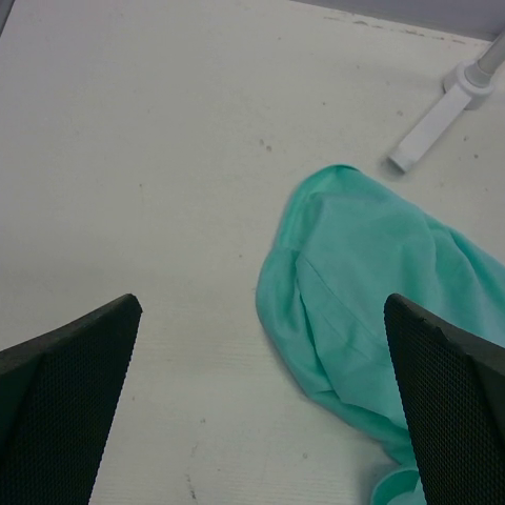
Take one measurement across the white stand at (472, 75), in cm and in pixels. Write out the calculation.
True size ≈ 5.6 cm
Opposite edges: (460, 63), (490, 94)
Size in pixels = √((490 - 460)² + (94 - 63)²) = 43 px
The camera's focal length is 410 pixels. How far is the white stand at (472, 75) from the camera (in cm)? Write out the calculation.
Depth = focal length × true size / size in pixels = 410 × 5.6 / 43 = 53.4 cm
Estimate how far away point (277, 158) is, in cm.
45.7
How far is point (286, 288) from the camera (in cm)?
39.2
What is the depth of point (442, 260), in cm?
41.6
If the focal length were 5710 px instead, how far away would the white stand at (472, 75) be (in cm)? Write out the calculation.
Depth = focal length × true size / size in pixels = 5710 × 5.6 / 43 = 743.6 cm
